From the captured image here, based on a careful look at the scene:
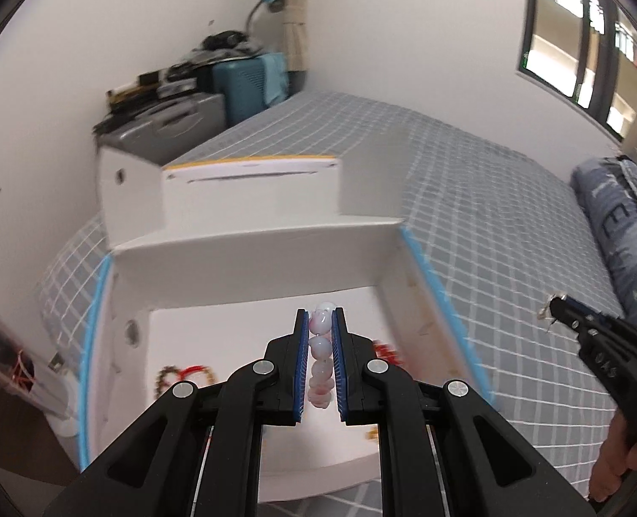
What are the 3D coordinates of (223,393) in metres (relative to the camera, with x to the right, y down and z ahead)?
(-0.026, 0.037, 0.062)

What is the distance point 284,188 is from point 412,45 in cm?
95.2

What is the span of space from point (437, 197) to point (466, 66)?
735 millimetres

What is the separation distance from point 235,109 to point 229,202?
0.614 metres

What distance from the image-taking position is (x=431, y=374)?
24.1 cm

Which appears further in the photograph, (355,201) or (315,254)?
(355,201)

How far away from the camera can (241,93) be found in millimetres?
800

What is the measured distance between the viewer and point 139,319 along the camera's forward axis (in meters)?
0.259

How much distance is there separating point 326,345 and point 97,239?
0.500 meters

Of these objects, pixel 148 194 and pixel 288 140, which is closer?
pixel 148 194

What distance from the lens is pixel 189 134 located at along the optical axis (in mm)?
700

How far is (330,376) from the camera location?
0.362 feet

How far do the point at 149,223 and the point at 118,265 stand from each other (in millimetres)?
137

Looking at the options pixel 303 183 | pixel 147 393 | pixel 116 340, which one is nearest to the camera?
pixel 116 340

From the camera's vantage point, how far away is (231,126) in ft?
2.827

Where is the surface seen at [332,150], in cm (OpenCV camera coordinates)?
(4.0, -31.6, 71.3)

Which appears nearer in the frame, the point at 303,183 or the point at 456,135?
the point at 303,183

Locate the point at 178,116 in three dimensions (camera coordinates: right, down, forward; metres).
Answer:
(-0.438, -0.444, 0.636)

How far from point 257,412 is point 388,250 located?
0.277m

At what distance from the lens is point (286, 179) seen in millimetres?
462

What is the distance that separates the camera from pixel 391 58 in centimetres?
85.1

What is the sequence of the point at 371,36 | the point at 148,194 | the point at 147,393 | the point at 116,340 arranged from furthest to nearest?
the point at 371,36 > the point at 148,194 > the point at 147,393 > the point at 116,340

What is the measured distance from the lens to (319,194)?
0.481 metres
